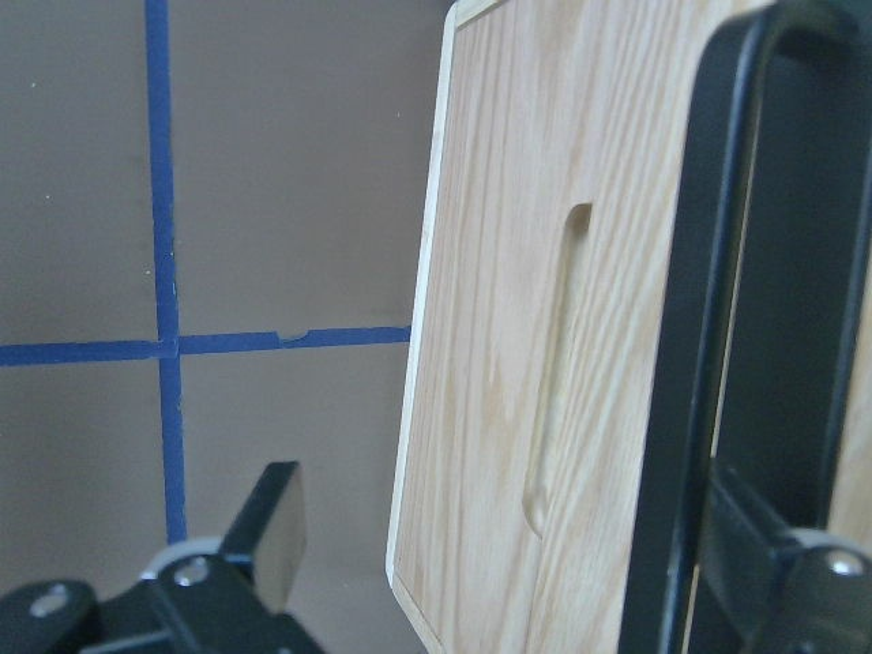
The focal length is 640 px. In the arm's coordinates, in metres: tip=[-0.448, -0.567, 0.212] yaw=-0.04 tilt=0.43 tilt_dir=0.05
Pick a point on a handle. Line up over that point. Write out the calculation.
Handle: at (804, 30)
Where the gripper would land: (315, 337)
Gap right in the image ≈ 0.052 m
Gap up in the image ≈ 0.101 m
Image right, in the arm's axes = (cos(yaw), sin(yaw)) = (cos(-0.04), sin(-0.04)) = (0.999, -0.040)
Image up, in the arm's axes = (-sin(yaw), cos(yaw)) = (0.040, 0.999)
Move = gap right × image right + gap up × image up = 0.052 × (0.999, -0.040) + 0.101 × (0.040, 0.999) = (0.056, 0.099) m
Target = tip + move = (-0.448, -0.567) + (0.056, 0.099) = (-0.392, -0.468) m
Length of the move = √(0.056² + 0.099²) = 0.114 m
Lined up before moving (within 0.02 m)? 0.114 ≥ 0.02, so no
